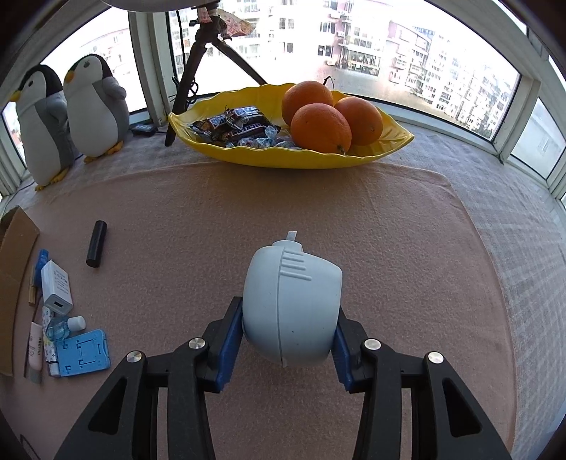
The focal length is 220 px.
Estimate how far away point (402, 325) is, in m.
0.148
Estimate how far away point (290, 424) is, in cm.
11.0
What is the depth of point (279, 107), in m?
0.291
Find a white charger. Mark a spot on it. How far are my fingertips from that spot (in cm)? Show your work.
Where the fingertips would meet: pixel (286, 306), depth ≈ 12.9 cm
White charger: pixel (292, 288), depth ≈ 9.7 cm
Forward = object depth - fingertip depth = 9.7 - 12.9 = -3.2 cm
Right of the fingertips ≈ 0.2 cm
Down from the fingertips ≈ -1.8 cm
Total distance = √(forward² + right² + down²) = √((-3.2)² + 0.2² + (-1.8)²) = 3.7 cm
